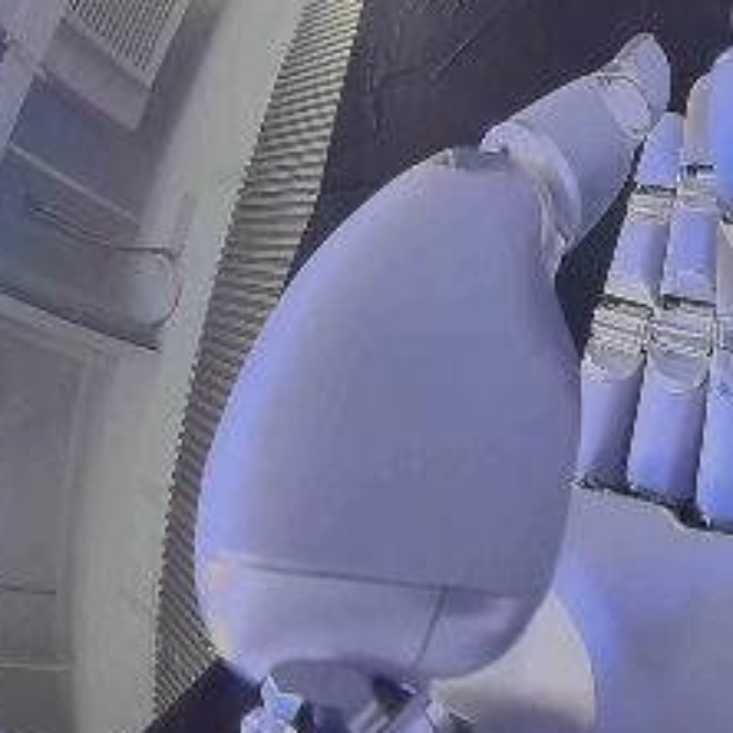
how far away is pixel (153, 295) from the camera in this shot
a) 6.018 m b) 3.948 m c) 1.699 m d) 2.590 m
c
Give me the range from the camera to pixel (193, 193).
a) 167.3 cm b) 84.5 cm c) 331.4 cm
a
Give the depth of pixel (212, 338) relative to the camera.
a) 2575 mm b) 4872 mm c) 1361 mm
c
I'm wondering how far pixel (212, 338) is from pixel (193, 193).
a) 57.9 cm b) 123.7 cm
a
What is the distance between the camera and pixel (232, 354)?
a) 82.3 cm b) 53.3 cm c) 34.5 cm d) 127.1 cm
d
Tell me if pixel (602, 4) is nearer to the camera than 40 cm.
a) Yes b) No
b
